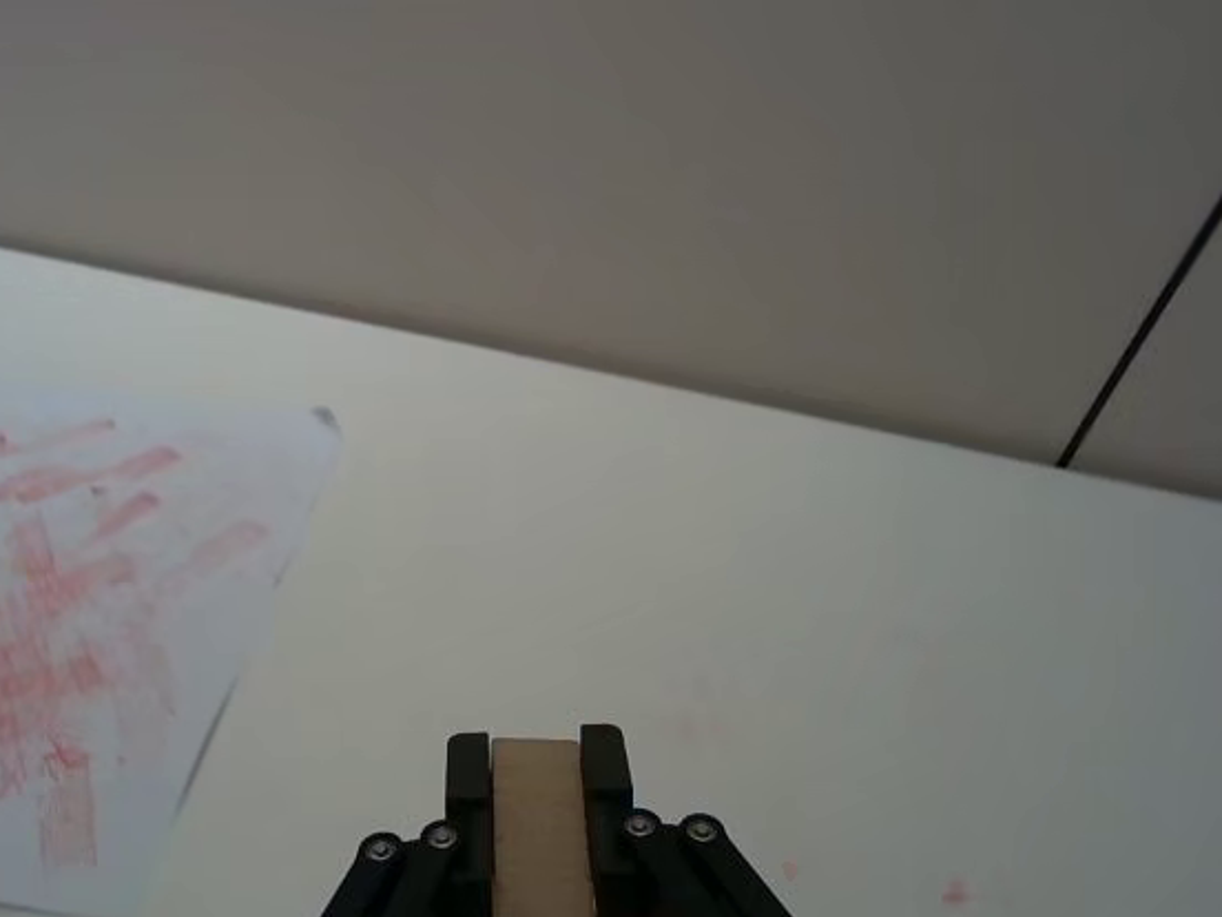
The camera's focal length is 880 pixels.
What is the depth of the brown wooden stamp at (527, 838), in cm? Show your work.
Real size ≈ 1.6 cm
Opposite edges: (494, 838), (587, 838)
Size in pixels = 587 − 494 = 93 px
Distance = focal length × real size / size in pixels = 880 × 1.6 / 93 = 15.1 cm
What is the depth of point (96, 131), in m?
0.391
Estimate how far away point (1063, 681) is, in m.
0.292
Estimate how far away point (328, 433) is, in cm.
35.6
